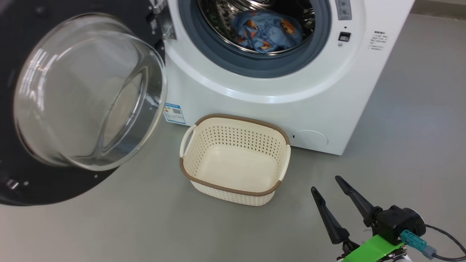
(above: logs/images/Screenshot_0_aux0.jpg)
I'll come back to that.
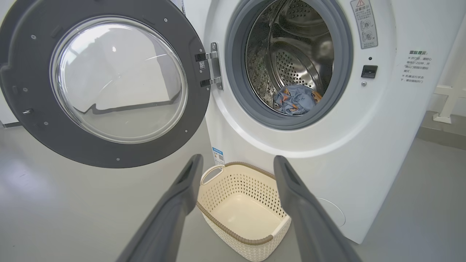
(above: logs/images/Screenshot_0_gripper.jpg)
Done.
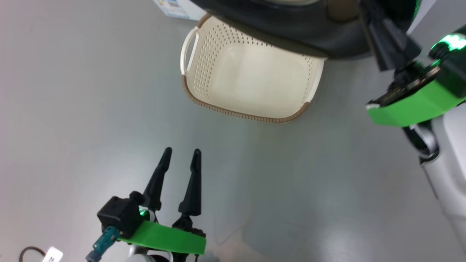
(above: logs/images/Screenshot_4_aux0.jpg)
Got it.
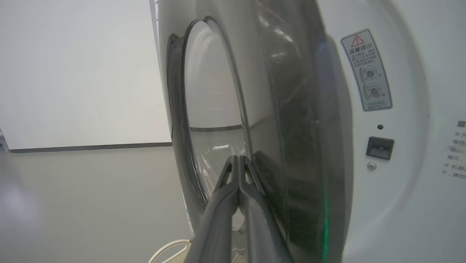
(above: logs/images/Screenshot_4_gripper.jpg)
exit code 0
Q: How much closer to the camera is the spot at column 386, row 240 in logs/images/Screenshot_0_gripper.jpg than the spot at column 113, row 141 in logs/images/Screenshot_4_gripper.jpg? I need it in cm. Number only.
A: 88.1
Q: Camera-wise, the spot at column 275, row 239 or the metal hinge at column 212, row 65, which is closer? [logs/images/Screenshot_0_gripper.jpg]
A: spot at column 275, row 239
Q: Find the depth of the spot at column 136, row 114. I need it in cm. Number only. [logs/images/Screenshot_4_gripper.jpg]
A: 133.1
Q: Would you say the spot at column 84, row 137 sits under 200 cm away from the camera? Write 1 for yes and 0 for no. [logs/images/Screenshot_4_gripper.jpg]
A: 1
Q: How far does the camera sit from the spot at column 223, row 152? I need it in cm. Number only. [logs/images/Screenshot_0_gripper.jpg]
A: 70.1
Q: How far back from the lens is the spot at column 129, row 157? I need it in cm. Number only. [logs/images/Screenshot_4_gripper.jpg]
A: 123.7
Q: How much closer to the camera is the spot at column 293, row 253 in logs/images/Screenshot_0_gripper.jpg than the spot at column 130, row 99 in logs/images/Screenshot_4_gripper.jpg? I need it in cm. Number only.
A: 82.8
